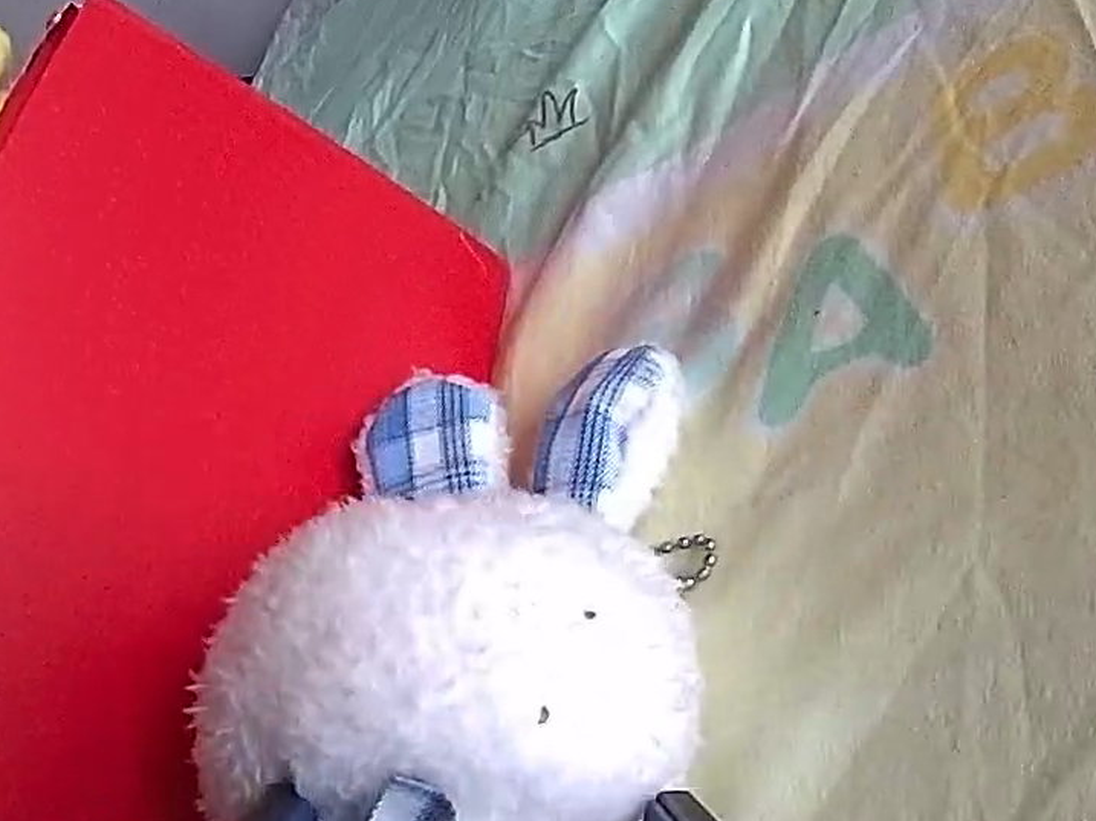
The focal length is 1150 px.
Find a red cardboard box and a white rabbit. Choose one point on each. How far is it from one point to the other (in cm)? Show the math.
Red cardboard box: at (164, 311), depth ≈ 21.6 cm
White rabbit: at (470, 641), depth ≈ 13.8 cm
Difference in the image plane ≈ 8.4 cm
Depth difference = 21.6 - 13.8 = 7.8 cm
Straight-line distance = √(difference in the image plane² + depth difference²) = √(8.4² + 7.8²) = 11.5 cm
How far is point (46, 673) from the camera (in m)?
0.189
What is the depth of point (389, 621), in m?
0.140
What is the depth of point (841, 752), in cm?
15.7
